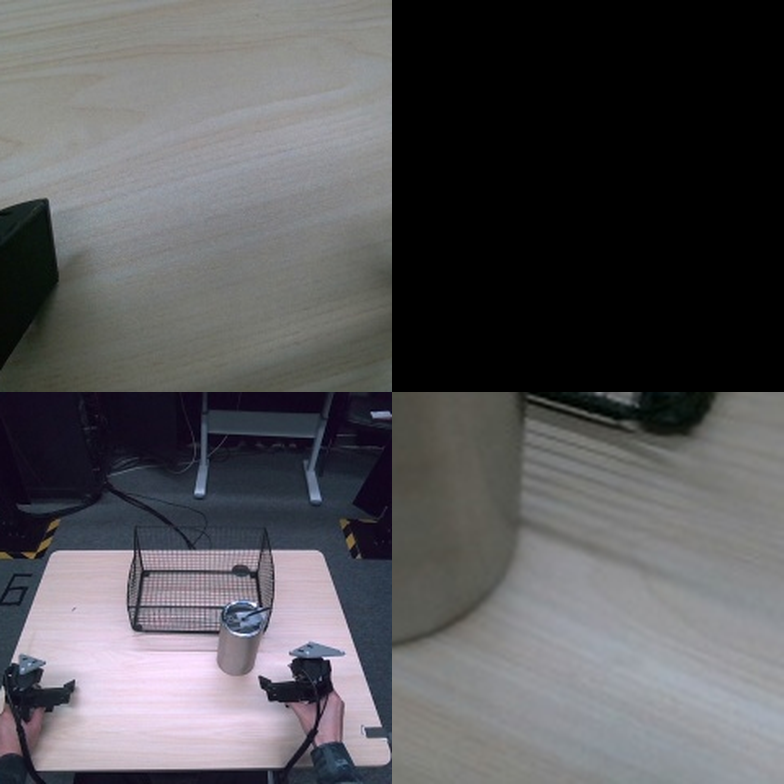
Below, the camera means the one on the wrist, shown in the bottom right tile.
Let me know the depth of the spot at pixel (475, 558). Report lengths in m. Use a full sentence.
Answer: The camera is separated from the spot at pixel (475, 558) by 0.178 meters.
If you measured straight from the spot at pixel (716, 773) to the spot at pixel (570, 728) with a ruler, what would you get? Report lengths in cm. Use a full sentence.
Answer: The spot at pixel (570, 728) lies at a distance from the spot at pixel (716, 773) of about 3.6 centimeters.
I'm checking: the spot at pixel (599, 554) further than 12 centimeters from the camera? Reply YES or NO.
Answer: YES.
